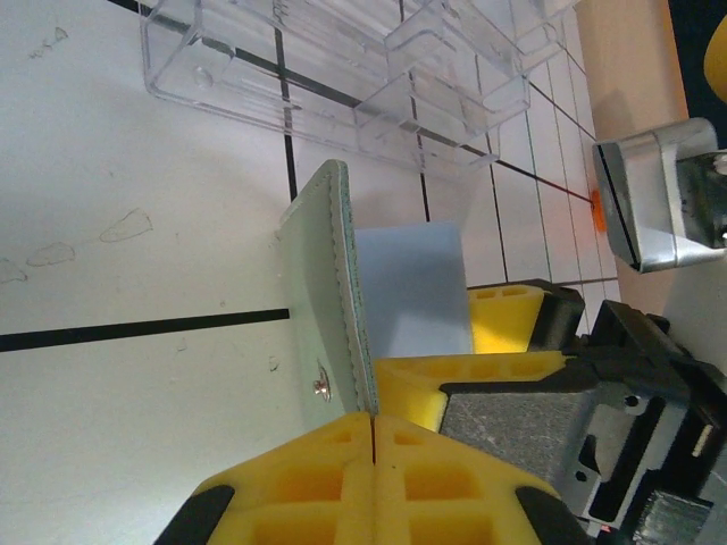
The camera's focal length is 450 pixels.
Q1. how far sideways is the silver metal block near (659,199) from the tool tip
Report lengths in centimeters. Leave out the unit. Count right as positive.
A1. +8.1

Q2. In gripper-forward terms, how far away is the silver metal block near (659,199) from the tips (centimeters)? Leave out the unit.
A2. 5.2

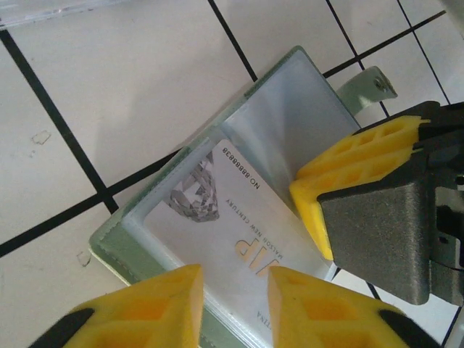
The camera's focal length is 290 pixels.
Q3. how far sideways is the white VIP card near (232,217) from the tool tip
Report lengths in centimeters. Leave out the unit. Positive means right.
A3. -0.1

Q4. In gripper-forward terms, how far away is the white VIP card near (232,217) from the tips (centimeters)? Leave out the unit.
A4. 3.7

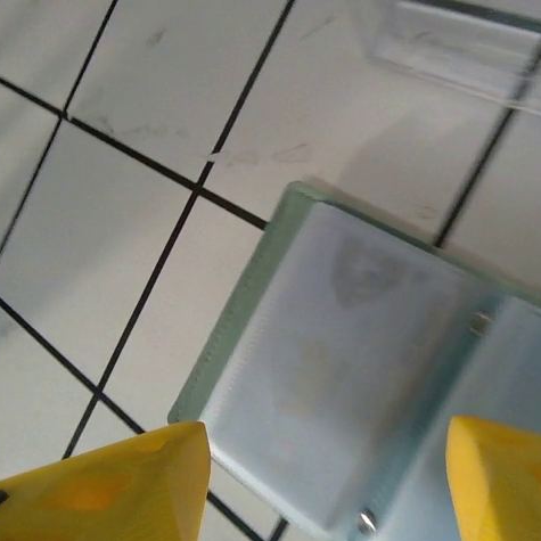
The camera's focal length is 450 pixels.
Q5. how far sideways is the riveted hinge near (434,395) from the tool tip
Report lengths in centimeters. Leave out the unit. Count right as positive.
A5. +3.3

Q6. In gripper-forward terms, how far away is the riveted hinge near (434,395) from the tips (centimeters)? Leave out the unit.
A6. 3.6

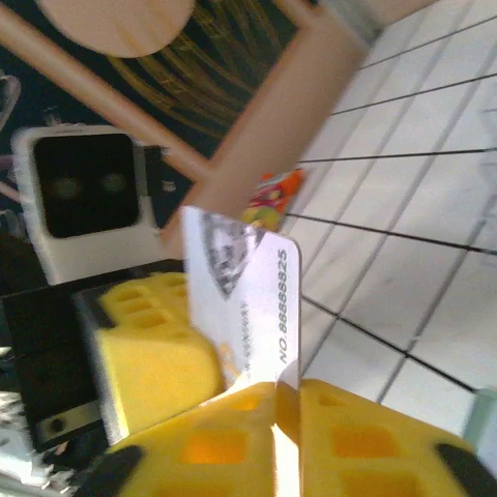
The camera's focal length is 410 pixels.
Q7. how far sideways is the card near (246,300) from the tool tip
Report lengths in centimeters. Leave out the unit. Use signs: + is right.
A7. -0.9

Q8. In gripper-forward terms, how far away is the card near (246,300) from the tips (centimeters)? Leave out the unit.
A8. 1.2

